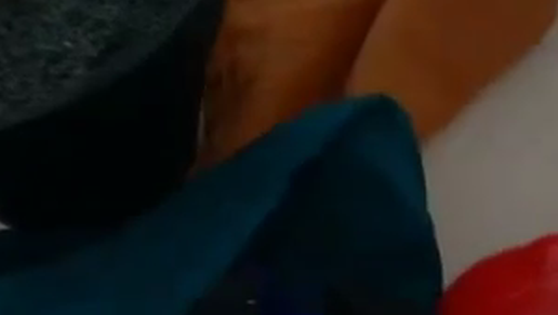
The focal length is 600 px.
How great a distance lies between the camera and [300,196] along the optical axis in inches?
6.15

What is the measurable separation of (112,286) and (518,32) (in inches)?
6.95

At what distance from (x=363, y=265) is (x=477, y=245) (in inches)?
2.30

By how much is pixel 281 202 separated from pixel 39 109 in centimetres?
6.1

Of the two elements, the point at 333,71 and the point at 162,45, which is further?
the point at 333,71

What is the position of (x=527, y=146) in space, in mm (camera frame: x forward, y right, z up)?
(228, 91, 4)

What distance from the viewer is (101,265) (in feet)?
0.508

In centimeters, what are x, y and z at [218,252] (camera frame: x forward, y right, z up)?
(13.5, -1.4, -2.1)

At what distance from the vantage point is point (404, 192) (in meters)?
0.180

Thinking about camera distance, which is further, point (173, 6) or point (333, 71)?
point (333, 71)

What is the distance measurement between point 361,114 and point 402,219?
3.3 centimetres

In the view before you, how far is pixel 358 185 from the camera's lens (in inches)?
6.69

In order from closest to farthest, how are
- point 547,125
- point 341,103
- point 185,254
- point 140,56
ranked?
point 140,56 → point 185,254 → point 341,103 → point 547,125

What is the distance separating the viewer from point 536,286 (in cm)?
14.8

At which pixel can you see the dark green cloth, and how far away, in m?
(88,308), 0.144 m

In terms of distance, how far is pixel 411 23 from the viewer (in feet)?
0.675

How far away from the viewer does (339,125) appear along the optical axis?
0.533ft

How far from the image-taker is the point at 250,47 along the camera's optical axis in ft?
0.686
